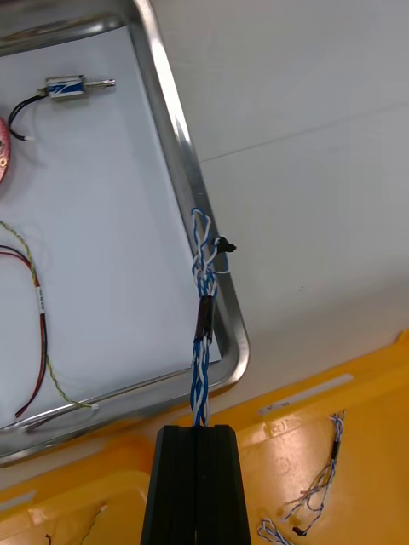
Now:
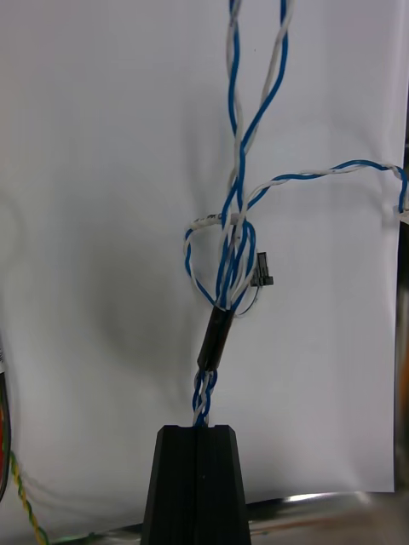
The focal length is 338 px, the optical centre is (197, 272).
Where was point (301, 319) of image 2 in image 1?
[159, 281]
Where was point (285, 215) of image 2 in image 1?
[143, 241]
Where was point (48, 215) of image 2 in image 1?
[59, 251]
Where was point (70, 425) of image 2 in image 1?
[71, 338]
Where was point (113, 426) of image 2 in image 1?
[89, 337]
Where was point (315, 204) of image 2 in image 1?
[153, 236]
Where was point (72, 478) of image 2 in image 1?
[73, 367]
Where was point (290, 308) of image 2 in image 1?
[153, 276]
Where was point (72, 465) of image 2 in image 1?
[73, 360]
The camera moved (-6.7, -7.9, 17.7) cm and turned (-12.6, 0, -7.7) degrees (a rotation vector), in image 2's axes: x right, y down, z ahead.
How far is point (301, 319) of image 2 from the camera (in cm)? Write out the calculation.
In image 1: (159, 281)
Lens distortion: small
With the camera's turn undone = (159, 281) rotated by (12.6, 0, 7.7) degrees = (162, 201)
Shift in x = 162 - 301 = -139 px
Pixels from centre = 162 - 197 = -35 px
Depth = (focal length · move right - pixels from centre · move ahead) / shift = (338 · (-6.7) - (-35) · 17.7) / (-139) = (-2264.6 - (-619.5)) / (-139) = -1645.1 / (-139) = 11.8 cm
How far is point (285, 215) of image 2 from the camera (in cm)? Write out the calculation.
In image 1: (143, 241)
Lens distortion: small
With the camera's turn undone = (143, 241) rotated by (12.6, 0, 7.7) degrees = (150, 156)
Shift in x = 150 - 285 = -135 px
Pixels from centre = 150 - 197 = -47 px
Depth = (focal length · move right - pixels from centre · move ahead) / shift = (338 · (-6.7) - (-47) · 17.7) / (-135) = (-2264.6 - (-831.9)) / (-135) = -1432.7 / (-135) = 10.6 cm
